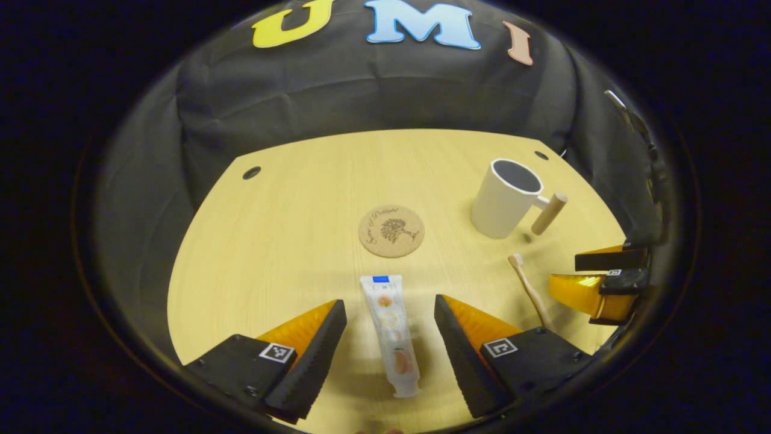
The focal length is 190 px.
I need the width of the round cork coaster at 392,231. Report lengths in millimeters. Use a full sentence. A grasp on the round cork coaster at 392,231 requires a jaw opening of about 99 mm.
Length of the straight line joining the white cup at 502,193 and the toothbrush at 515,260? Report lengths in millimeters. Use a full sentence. The white cup at 502,193 and the toothbrush at 515,260 sit about 121 mm from each other.
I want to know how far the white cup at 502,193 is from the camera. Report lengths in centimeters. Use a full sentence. Measured from the camera, the white cup at 502,193 is 21.3 cm away.
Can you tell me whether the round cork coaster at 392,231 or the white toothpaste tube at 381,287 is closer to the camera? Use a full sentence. Of the white toothpaste tube at 381,287 and the round cork coaster at 392,231, the one nearer the lens is the white toothpaste tube.
